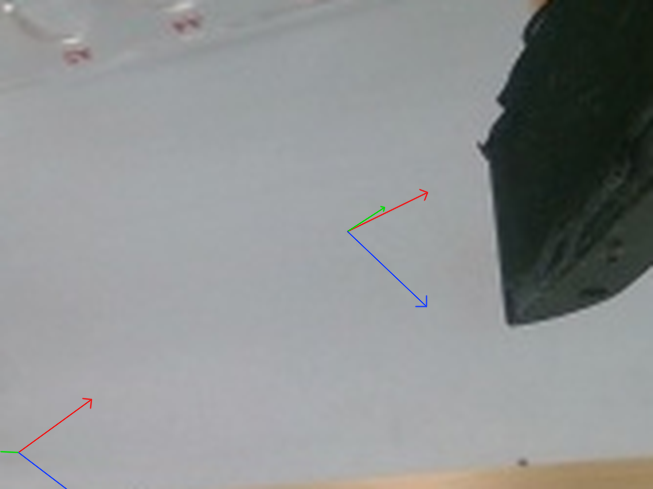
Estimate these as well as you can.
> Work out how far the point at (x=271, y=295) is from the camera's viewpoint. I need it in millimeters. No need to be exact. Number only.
327
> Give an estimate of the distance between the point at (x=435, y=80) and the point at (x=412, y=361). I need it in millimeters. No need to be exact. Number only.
138
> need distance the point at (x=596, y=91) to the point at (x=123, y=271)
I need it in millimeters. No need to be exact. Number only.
265
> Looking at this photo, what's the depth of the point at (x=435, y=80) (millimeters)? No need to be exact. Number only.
255
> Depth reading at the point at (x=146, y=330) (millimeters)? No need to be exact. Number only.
348
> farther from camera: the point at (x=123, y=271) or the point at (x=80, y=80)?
point at (x=123, y=271)
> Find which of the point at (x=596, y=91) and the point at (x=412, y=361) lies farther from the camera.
point at (x=412, y=361)
